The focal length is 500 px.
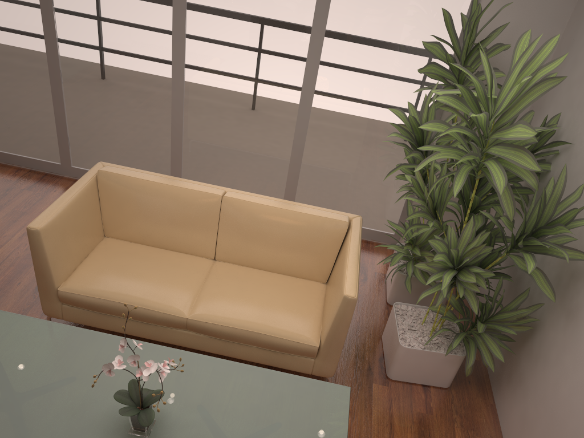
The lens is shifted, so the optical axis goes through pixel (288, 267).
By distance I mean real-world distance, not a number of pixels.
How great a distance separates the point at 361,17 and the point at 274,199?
57.4 inches

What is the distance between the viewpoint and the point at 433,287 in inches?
109

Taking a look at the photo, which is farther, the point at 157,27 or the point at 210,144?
the point at 210,144

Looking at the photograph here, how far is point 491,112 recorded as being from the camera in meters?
2.22

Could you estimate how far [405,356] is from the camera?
3.09 m

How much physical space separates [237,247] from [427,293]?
1212 mm

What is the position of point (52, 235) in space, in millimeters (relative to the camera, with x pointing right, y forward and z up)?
(-1289, 2748, 178)

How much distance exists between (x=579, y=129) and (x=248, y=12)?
2.31 meters

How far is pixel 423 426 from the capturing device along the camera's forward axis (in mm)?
2984

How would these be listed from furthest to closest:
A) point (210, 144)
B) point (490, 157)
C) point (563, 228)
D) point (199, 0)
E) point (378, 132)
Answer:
point (210, 144) > point (378, 132) > point (199, 0) > point (490, 157) > point (563, 228)

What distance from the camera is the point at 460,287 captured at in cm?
265

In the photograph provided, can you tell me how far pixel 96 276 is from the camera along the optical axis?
2.96 m

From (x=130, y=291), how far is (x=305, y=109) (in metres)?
2.00

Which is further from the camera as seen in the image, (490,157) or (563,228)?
(490,157)

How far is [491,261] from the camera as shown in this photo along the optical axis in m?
3.06

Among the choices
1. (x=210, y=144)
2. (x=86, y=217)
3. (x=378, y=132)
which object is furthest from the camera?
(x=210, y=144)

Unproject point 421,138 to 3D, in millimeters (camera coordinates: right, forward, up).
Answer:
(816, 3088, 792)

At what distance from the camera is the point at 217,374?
2.34 metres

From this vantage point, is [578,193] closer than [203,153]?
Yes

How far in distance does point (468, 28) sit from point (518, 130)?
125 centimetres

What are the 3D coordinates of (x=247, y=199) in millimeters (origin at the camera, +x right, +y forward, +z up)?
(-252, 3129, 426)

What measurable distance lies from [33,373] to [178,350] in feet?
2.07

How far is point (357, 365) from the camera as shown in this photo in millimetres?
3297
